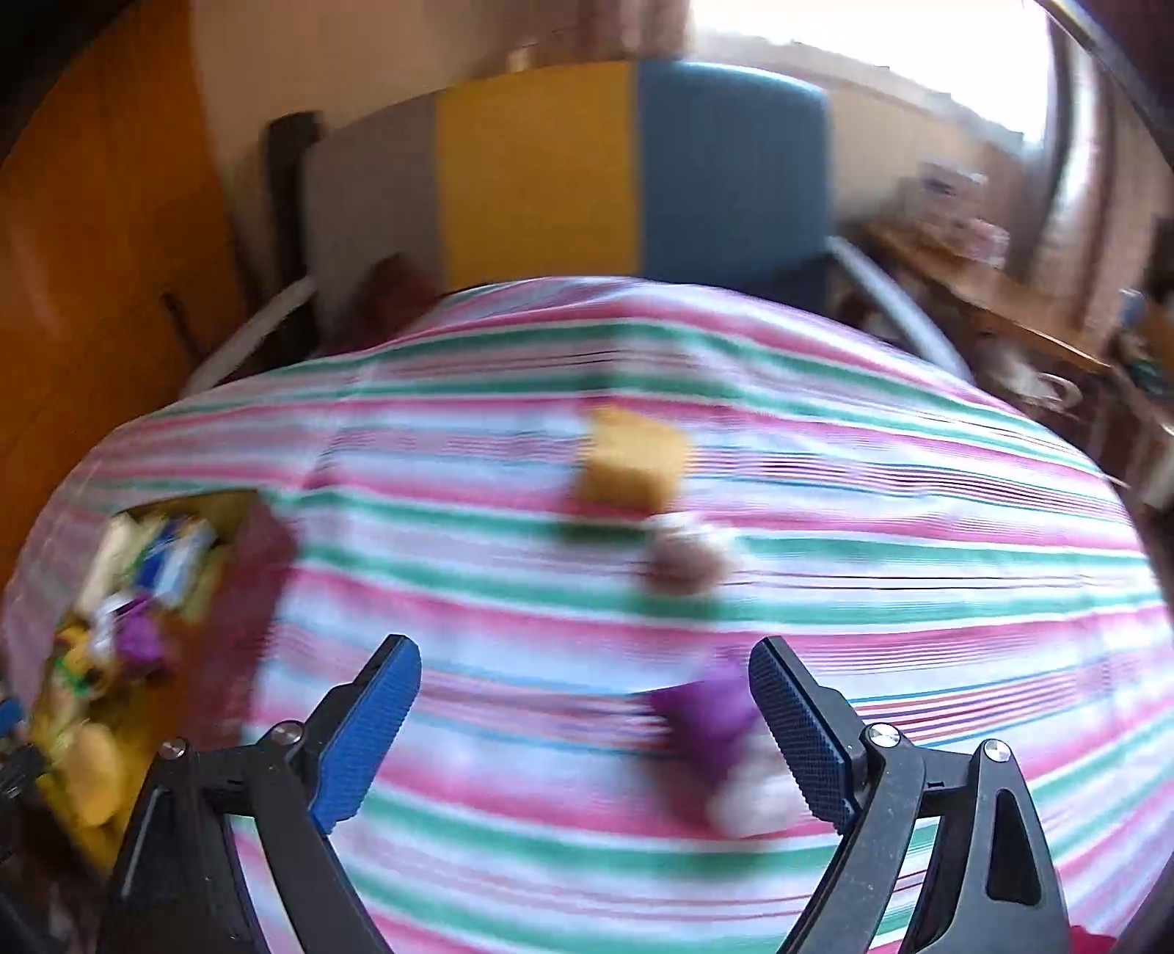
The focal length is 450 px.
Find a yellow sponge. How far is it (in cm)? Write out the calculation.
Pixel: (633, 459)
Edge pixels: (584, 450), (684, 472)
Size in the image = √((684 − 584)² + (472 − 450)²) = 102 px
Real size ≈ 6.1 cm
Depth = focal length × real size ÷ size in the image = 450 × 6.1 ÷ 102 = 26.9 cm
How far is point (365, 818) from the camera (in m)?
0.165
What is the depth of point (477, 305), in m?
0.421
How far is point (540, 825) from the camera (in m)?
0.168
